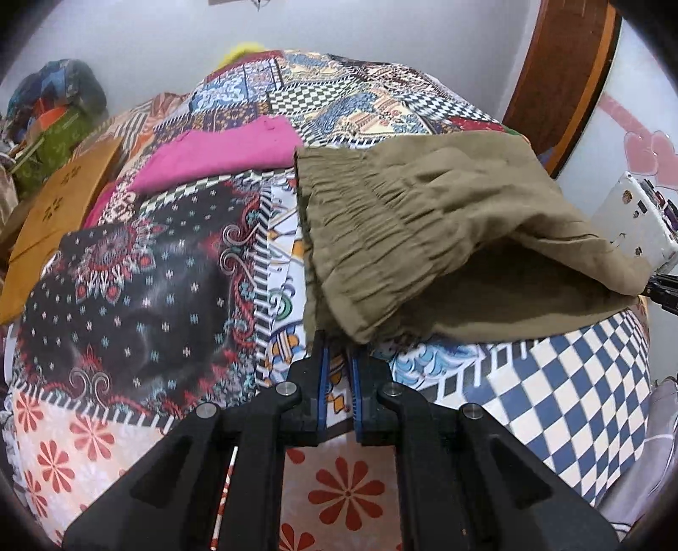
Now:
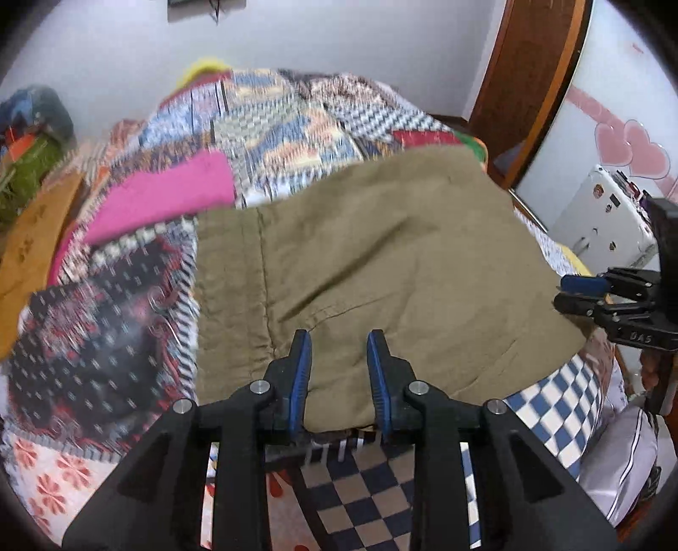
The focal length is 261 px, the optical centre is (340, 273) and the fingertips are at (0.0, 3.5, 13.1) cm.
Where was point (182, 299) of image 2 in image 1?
[258, 240]
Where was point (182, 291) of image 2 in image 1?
[258, 232]
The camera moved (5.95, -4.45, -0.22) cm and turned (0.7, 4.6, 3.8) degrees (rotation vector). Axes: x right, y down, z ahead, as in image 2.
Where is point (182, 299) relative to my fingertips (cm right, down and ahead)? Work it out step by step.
Same point in image 1: (258, 240)
Lens distortion: too large to triangulate
Estimated depth ~ 21.0 cm
Right of the camera ~ -14.7 cm
Down from the camera ~ 2.4 cm
Offset = (right, down, depth) - fingertips = (-14.7, 2.4, 21.0) - (0.0, 3.5, 13.1) = (-14.7, -1.1, 7.9) cm
Between the fingers? no
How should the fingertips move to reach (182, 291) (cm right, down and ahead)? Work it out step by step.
Same point in image 1: (258, 232)
Lens distortion: too large to triangulate
Estimated depth ~ 21.2 cm
Right of the camera ~ -14.8 cm
Down from the camera ~ 1.8 cm
Offset = (right, down, depth) - fingertips = (-14.8, 1.8, 21.2) - (0.0, 3.5, 13.1) = (-14.8, -1.7, 8.1) cm
Between the fingers? no
